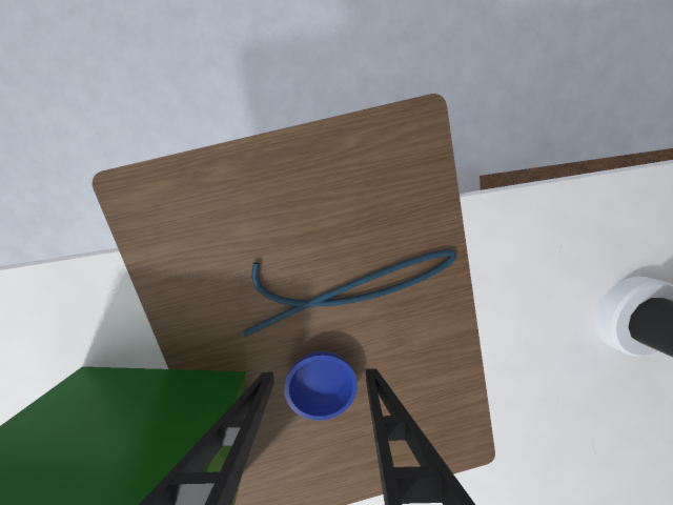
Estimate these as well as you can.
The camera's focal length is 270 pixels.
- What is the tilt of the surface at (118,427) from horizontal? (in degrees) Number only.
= 90
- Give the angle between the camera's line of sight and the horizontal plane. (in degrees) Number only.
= 78
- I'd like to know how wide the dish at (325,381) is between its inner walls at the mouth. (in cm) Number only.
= 6.6
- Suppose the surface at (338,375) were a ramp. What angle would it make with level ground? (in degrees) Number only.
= 1
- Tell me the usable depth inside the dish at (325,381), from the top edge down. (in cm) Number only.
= 1.8
